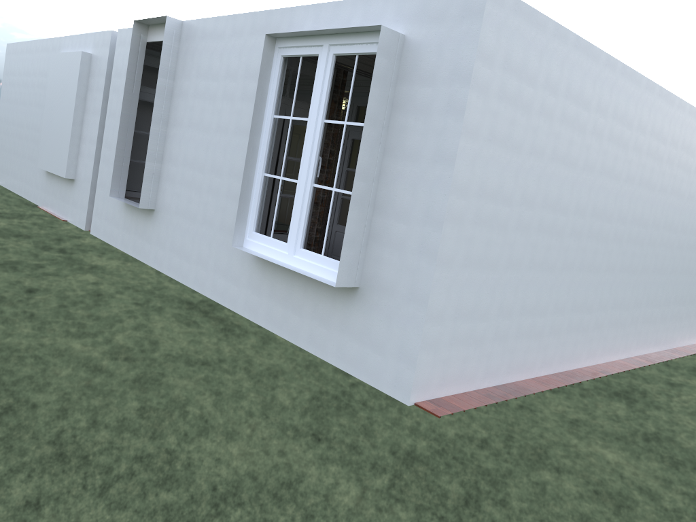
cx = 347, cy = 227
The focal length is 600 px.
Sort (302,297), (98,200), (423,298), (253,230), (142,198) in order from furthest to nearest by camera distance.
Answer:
(98,200), (142,198), (253,230), (302,297), (423,298)

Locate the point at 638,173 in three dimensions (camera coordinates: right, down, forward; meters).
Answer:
(3.03, -0.56, 6.27)

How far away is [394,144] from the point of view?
461 cm

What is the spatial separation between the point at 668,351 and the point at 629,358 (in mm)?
1220

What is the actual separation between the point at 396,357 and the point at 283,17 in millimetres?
3389

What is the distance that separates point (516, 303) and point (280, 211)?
3.00 meters

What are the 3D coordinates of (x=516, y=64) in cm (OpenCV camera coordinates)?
(125, -121, 445)

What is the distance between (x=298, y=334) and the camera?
5297 millimetres

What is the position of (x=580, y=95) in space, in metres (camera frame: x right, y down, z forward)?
(2.00, -1.13, 5.16)

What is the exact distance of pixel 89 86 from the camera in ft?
30.8

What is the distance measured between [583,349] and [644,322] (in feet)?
4.92

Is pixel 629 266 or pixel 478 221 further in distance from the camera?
pixel 629 266

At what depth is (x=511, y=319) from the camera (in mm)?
5087

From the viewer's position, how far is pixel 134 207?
790 cm

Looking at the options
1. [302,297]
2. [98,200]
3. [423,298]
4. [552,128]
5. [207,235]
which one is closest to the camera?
[423,298]

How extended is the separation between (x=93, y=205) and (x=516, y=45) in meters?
7.05

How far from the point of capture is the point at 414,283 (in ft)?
14.4

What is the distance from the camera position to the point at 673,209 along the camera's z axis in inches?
280

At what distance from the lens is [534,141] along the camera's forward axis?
4.81m

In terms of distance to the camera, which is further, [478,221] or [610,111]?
[610,111]

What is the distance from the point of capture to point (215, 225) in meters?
6.42

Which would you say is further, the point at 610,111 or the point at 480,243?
the point at 610,111

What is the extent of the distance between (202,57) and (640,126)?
4761mm
